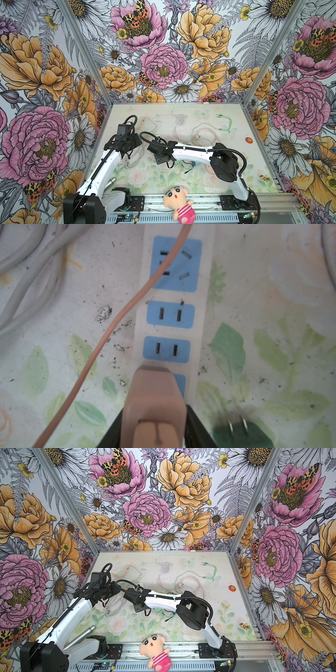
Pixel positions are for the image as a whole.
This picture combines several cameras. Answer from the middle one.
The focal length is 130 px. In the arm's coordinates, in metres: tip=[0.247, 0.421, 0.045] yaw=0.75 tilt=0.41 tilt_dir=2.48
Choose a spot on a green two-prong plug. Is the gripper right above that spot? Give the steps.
Green two-prong plug: at (241, 436)
Where the gripper would land: (157, 391)
Error right in the image: about 0.072 m
Error up in the image: about -0.029 m
Image right, in the arm's axes = (cos(yaw), sin(yaw)) = (cos(0.75), sin(0.75)) = (0.732, 0.682)
Image up, in the arm's axes = (-sin(yaw), cos(yaw)) = (-0.682, 0.732)
Move = error right * image right + error up * image up = 0.072 * (0.732, 0.682) + (-0.029) * (-0.682, 0.732) = (0.072, 0.028) m
New position = tip + move = (0.247, 0.421) + (0.072, 0.028) = (0.319, 0.449) m
Distance to move = sqrt(0.072^2 + 0.028^2) = 0.077 m
Lined up (within 0.02 m)? 0.077 >= 0.02, so no
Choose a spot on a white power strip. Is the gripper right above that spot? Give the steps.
White power strip: at (201, 299)
Where the gripper would land: (157, 391)
Error right in the image: about 0.034 m
Error up in the image: about 0.076 m
Image right, in the arm's axes = (cos(yaw), sin(yaw)) = (cos(0.75), sin(0.75)) = (0.732, 0.682)
Image up, in the arm's axes = (-sin(yaw), cos(yaw)) = (-0.682, 0.732)
Move = error right * image right + error up * image up = 0.034 * (0.732, 0.682) + 0.076 * (-0.682, 0.732) = (-0.027, 0.079) m
New position = tip + move = (0.247, 0.421) + (-0.027, 0.079) = (0.220, 0.500) m
Distance to move = sqrt((-0.027)^2 + 0.079^2) = 0.083 m
Lined up (within 0.02 m)? 0.083 >= 0.02, so no
